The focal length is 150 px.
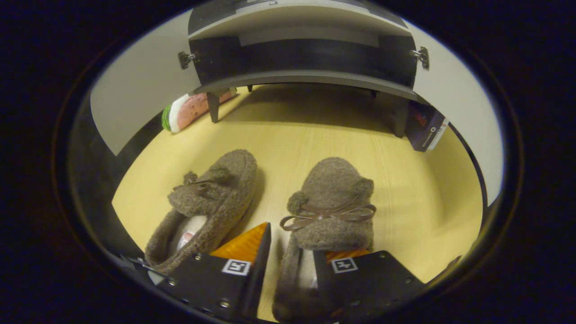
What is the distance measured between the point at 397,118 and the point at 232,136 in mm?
367

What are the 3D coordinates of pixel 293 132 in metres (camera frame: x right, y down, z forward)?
(0.010, -0.074, 0.288)

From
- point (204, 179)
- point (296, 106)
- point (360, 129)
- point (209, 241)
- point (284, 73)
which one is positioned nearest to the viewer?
point (209, 241)

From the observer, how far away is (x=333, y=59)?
18.9 centimetres

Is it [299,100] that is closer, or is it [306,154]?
[306,154]

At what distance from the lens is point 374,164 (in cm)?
21.6

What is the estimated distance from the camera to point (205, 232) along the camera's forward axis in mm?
116

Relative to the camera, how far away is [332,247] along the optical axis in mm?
87

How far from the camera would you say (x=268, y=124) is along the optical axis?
1.046 feet

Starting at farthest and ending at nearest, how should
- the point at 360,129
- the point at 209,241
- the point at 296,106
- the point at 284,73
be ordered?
the point at 296,106 > the point at 360,129 > the point at 284,73 > the point at 209,241

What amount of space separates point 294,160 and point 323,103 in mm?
241

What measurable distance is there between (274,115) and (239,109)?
5.47 inches

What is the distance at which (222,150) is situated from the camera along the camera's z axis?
10.93 inches

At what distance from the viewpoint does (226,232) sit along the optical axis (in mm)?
144

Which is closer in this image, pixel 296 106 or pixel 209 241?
pixel 209 241

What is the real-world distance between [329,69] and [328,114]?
0.134 metres

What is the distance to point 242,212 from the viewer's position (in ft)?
0.548

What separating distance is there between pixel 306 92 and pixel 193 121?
15.80 inches

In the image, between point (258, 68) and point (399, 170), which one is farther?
point (258, 68)

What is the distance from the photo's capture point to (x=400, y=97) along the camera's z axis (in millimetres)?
192

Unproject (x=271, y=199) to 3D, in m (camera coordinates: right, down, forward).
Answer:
(-0.024, 0.054, 0.197)

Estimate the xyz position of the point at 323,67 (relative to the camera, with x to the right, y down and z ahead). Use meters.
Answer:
(0.066, -0.209, 0.210)

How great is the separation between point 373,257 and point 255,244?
0.289 ft
